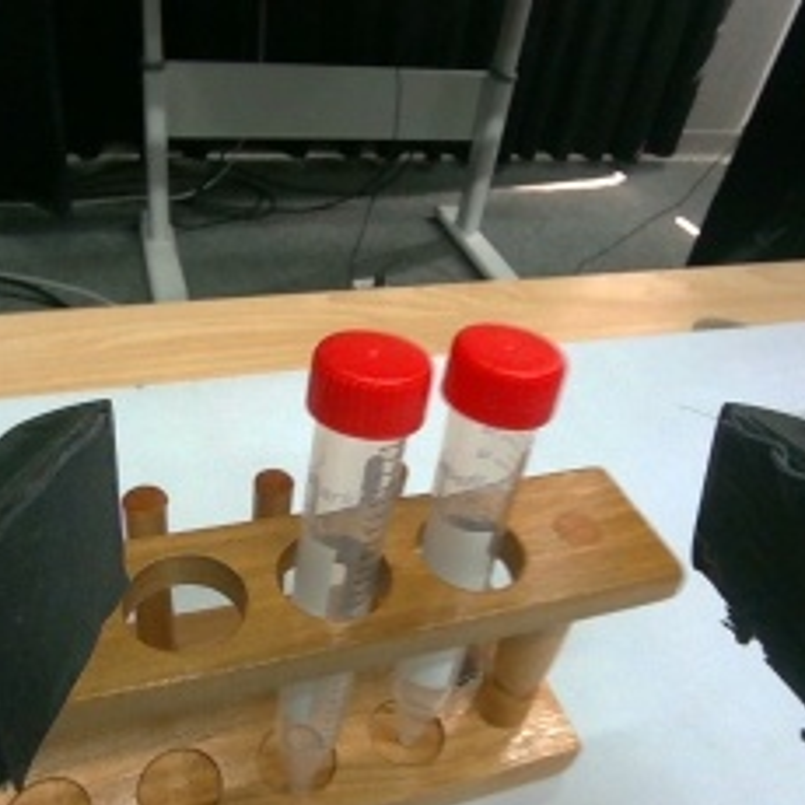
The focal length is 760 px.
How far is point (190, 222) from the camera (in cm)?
178.4
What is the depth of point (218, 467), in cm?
29.1
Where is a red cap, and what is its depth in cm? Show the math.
Position in the image: (372, 369)
Endpoints: (313, 376), (427, 395)
Span in pixels = sqrt((427 - 313)**2 + (395 - 376)**2) = 116 px
Real span ~ 1.9 cm
Distance from the camera = focal length * real span / span in pixels = 760 * 1.9 / 116 = 12.4 cm
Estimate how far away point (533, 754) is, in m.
0.201
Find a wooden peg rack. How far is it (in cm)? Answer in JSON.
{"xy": [155, 761], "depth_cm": 18.9}
